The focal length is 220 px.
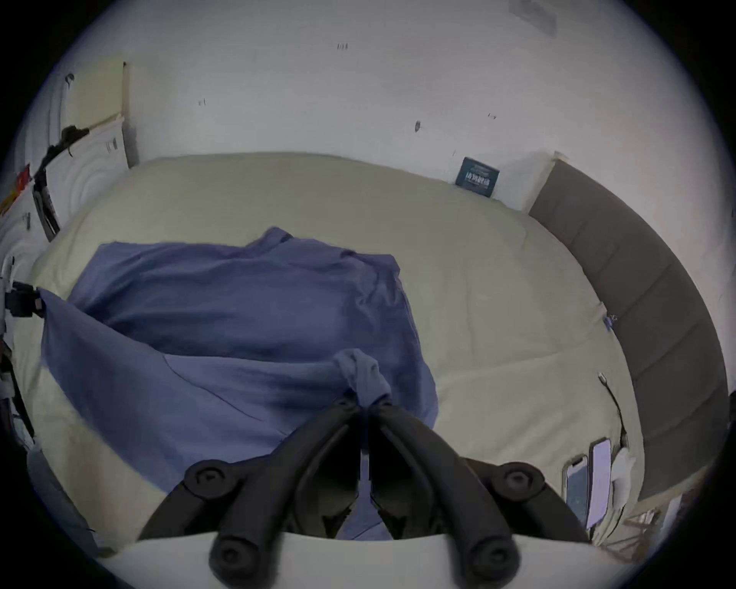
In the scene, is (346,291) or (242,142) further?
(242,142)

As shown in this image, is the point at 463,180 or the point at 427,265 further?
the point at 463,180

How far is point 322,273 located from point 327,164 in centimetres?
57.1

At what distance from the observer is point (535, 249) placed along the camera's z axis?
0.472 metres

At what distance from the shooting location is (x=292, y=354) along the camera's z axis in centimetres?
18.6

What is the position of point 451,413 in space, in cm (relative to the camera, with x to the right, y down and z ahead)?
(8.6, 12.2, 19.3)

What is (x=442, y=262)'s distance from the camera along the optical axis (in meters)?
0.350

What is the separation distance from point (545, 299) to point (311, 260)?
0.427 m

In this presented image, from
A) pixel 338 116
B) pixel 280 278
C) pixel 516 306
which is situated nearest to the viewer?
pixel 280 278

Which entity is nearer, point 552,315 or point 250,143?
point 552,315

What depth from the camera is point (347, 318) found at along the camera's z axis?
0.704ft

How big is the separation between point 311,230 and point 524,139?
94.6cm

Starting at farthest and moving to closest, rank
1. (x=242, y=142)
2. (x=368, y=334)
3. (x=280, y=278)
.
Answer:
(x=242, y=142) → (x=280, y=278) → (x=368, y=334)

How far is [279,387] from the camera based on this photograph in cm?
15.7

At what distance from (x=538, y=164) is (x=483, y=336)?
3.100 ft

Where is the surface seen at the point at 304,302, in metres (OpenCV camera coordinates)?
(-0.065, 0.008, 0.218)

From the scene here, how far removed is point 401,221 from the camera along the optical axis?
1.383ft

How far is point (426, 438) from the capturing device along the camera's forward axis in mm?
64

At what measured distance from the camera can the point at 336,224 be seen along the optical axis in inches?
14.69

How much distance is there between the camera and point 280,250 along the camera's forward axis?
0.815 ft

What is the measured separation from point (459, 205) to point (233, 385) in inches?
26.21

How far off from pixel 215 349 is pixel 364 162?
2.654ft

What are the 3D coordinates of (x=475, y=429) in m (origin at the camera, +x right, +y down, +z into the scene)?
(0.114, 0.141, 0.184)
